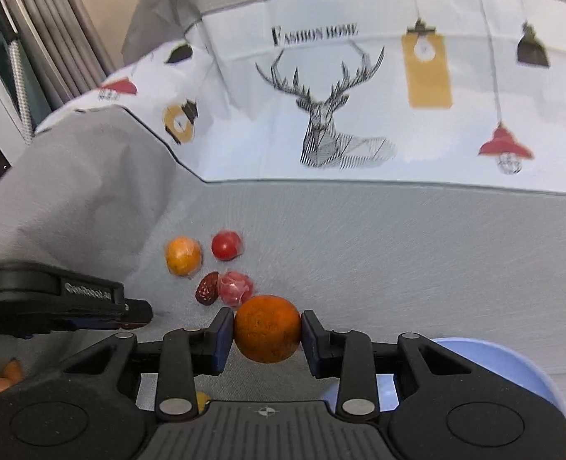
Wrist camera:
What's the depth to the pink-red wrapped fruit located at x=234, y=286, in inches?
Approximately 10.2 inches
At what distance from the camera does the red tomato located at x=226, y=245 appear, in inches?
Approximately 11.9 inches
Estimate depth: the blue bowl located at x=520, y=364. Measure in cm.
Approximately 14.9 centimetres
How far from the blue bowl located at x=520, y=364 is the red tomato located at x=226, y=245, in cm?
Approximately 27.7 centimetres
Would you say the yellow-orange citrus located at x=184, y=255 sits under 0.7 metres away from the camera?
Yes
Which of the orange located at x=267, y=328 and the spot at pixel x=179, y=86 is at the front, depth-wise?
The orange located at x=267, y=328
